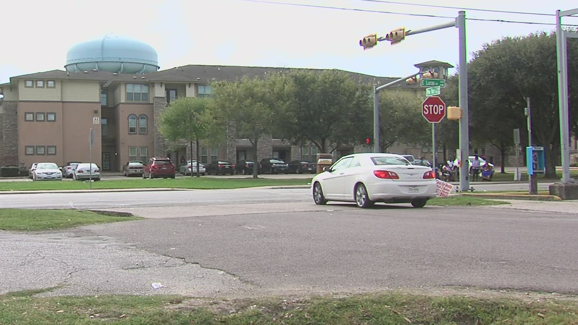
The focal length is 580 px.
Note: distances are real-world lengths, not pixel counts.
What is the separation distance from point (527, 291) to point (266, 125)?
3673cm

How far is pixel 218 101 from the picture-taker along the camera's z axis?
41491 mm

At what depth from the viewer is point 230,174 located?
177 ft

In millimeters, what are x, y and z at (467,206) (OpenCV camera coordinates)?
(4807, 1186, 15648)

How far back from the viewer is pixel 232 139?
5120cm

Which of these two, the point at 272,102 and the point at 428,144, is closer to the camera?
the point at 272,102

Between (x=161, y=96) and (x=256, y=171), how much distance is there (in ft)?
69.5

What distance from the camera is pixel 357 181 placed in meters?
15.4

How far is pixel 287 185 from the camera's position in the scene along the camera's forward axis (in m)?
32.9

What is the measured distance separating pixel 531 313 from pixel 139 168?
48.4m

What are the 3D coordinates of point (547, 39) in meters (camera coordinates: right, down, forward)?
(15.33, -7.29, 34.58)

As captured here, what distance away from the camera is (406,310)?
4559 millimetres

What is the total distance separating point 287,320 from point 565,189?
51.0 ft

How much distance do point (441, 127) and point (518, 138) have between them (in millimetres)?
14424

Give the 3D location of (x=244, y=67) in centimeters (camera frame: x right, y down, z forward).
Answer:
(-499, -1067, 6547)

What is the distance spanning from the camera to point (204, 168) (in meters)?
54.9

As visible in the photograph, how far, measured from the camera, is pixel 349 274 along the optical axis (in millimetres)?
6474

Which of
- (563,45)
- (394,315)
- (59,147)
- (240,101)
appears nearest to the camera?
(394,315)

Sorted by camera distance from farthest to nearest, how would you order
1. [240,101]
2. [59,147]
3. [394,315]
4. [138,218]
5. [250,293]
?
[59,147] > [240,101] > [138,218] > [250,293] > [394,315]

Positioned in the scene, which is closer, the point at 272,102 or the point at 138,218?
the point at 138,218

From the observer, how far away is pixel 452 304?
4675 mm

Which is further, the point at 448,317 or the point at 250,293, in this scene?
the point at 250,293

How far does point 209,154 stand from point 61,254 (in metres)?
56.1
